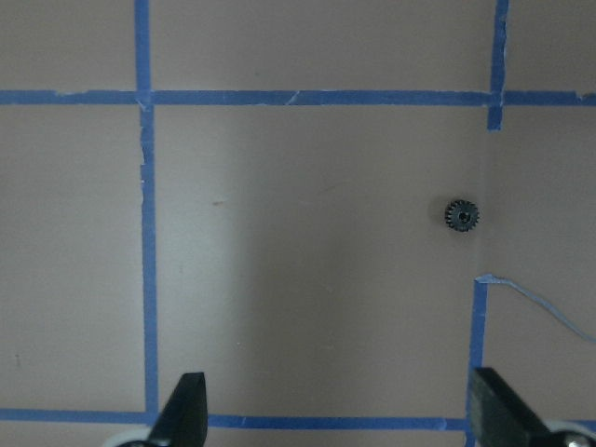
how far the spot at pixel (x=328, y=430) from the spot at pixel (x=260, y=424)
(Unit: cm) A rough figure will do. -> 5 cm
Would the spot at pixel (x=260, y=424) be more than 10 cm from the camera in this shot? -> yes
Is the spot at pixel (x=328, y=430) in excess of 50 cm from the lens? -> no
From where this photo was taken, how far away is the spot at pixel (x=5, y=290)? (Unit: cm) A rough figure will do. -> 32 cm
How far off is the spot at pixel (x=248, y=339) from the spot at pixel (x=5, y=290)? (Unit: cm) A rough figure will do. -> 19 cm
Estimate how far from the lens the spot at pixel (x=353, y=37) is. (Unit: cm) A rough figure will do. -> 29 cm
